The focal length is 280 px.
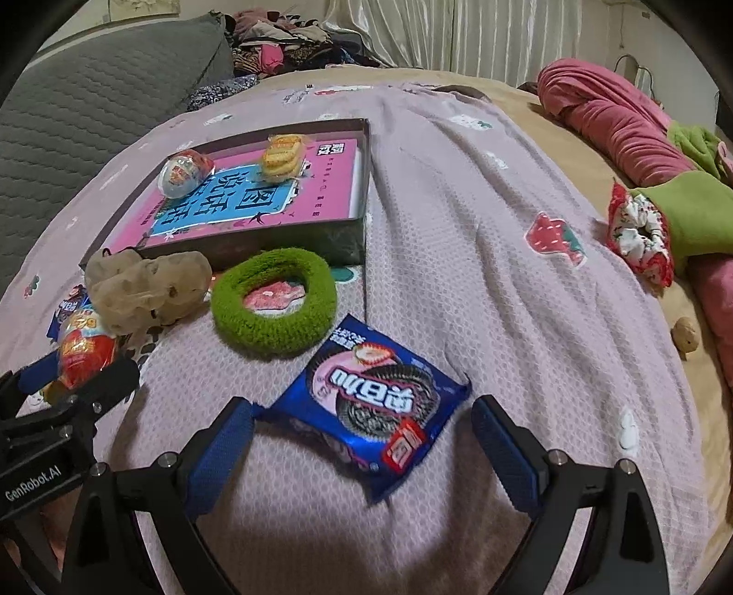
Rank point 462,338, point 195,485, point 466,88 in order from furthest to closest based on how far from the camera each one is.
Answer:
point 466,88
point 462,338
point 195,485

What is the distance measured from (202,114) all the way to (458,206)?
75.6 cm

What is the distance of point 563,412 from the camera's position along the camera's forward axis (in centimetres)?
11.0

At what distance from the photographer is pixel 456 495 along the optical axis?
93 mm

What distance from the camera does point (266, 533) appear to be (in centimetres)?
8.1

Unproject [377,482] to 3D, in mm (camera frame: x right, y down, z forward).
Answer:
(4, 68, 89)

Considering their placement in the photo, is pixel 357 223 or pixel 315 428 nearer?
pixel 315 428

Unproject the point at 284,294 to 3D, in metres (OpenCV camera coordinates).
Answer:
(-0.052, -0.002, 0.175)

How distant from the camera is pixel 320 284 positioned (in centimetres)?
15.6

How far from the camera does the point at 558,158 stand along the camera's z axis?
0.338 m

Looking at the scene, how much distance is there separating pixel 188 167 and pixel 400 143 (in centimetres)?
25.0

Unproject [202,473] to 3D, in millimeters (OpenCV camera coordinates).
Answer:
(-49, 51, 61)

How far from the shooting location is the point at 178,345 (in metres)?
0.145

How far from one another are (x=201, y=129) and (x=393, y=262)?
55.9 cm

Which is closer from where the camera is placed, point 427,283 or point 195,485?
point 195,485

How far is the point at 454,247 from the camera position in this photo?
0.192 meters

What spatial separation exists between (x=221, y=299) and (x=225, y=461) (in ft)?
0.298

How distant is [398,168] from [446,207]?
7.5cm

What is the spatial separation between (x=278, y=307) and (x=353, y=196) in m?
0.123

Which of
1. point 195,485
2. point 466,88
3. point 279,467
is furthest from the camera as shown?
point 466,88

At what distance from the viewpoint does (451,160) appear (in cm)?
28.0

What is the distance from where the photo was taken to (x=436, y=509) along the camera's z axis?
9.0 cm

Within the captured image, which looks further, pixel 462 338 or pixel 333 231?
pixel 333 231
